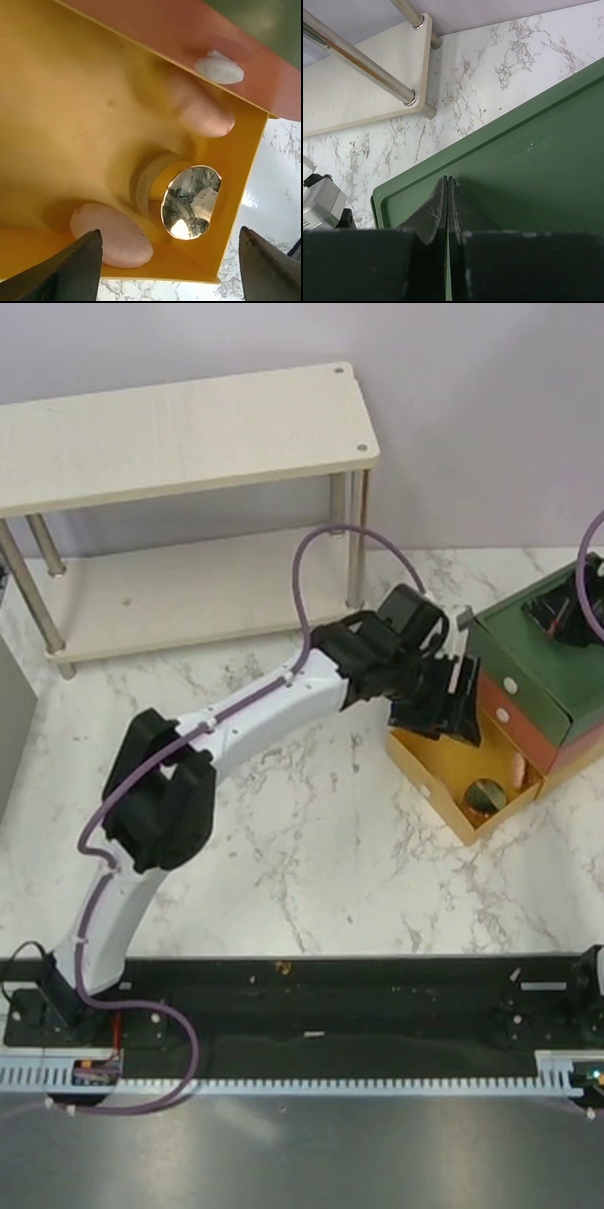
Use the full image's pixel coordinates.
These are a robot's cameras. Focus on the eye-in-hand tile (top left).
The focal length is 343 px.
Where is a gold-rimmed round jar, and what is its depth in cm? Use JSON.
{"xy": [190, 201], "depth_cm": 23.6}
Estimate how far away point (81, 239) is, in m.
0.126
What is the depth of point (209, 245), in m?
0.263
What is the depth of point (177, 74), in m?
0.237
